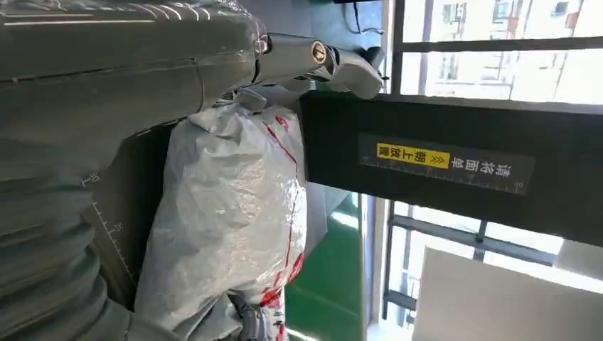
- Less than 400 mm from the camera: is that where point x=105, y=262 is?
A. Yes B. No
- A
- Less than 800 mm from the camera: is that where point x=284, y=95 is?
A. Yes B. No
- A
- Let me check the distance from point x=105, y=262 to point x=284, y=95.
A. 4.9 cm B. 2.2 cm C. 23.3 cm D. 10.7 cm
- C
